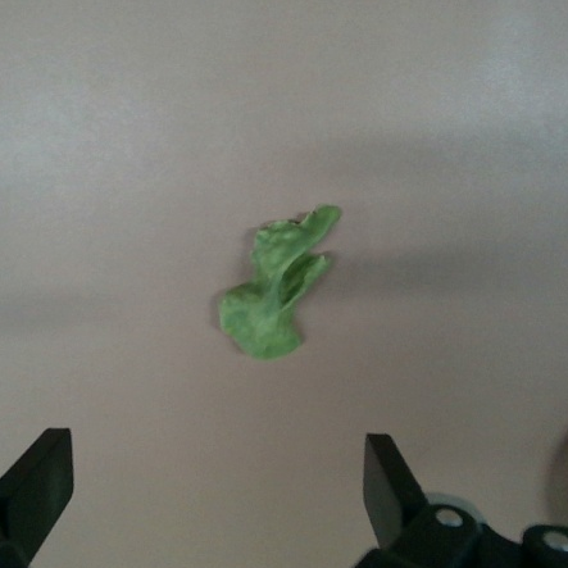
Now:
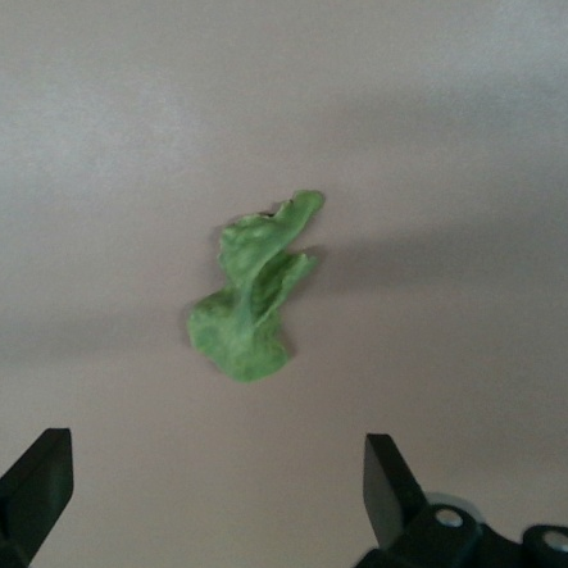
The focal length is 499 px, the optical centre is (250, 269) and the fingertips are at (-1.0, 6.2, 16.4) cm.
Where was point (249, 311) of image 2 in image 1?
[277, 298]
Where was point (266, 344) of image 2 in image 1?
[285, 328]
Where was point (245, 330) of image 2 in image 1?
[272, 313]
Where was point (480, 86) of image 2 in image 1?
[470, 135]
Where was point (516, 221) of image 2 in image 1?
[491, 244]
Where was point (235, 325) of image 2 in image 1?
[264, 309]
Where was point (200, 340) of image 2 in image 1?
[228, 322]
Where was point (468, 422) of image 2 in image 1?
[442, 409]
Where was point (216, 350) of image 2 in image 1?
[242, 331]
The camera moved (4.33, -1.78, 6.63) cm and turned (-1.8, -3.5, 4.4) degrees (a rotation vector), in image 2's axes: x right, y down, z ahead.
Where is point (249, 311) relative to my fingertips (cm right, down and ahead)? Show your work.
Same point in image 1: (277, 298)
Lens distortion: small
With the camera's turn undone = (277, 298) rotated by (1.8, 3.5, -4.4) degrees = (309, 279)
Shift in x = 309 - 249 = 60 px
Pixels from centre = 309 - 250 = 59 px
Depth = (focal length * move right - pixels from centre * move ahead) / shift = (499 * 4.33 - 59 * 6.63) / 60 = (2160.67 - 391.17) / 60 = 1769.5 / 60 = 29.5 cm
Right of the camera = (x - centre x) * depth / focal length = (249 - 250) * 29.5 / 499 = -0.1 cm
Down from the camera = (y - centre y) * depth / focal length = (311 - 269) * 29.5 / 499 = 2.5 cm
Offset = (right, down, depth) - fingertips = (-0.1, 2.5, 29.5) - (-1.0, 6.2, 16.4) = (0.9, -3.7, 13.1) cm
Between the fingers? no
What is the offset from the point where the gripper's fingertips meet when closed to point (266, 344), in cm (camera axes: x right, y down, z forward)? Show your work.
Same point in image 1: (285, 328)
Lens distortion: small
With the camera's turn undone = (285, 328) rotated by (1.8, 3.5, -4.4) degrees = (319, 308)
Shift in x = 319 - 266 = 53 px
Pixels from centre = 319 - 250 = 69 px
Depth = (focal length * move right - pixels from centre * move ahead) / shift = (499 * 4.33 - 69 * 6.63) / 53 = (2160.67 - 457.47) / 53 = 1703.2 / 53 = 32.1 cm
Right of the camera = (x - centre x) * depth / focal length = (266 - 250) * 32.1 / 499 = 1.0 cm
Down from the camera = (y - centre y) * depth / focal length = (344 - 269) * 32.1 / 499 = 4.8 cm
Offset = (right, down, depth) - fingertips = (1.0, 4.8, 32.1) - (-1.0, 6.2, 16.4) = (2.0, -1.4, 15.7) cm
Between the fingers? no
